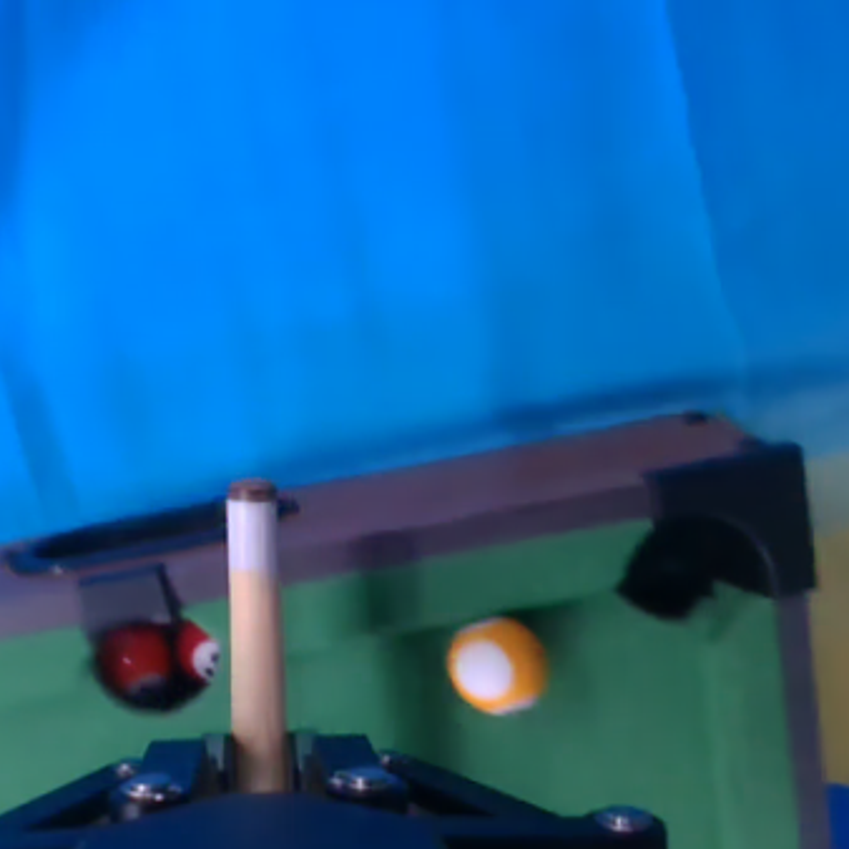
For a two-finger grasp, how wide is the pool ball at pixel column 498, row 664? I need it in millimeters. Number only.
26
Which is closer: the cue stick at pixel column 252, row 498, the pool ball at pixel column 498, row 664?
cue stick
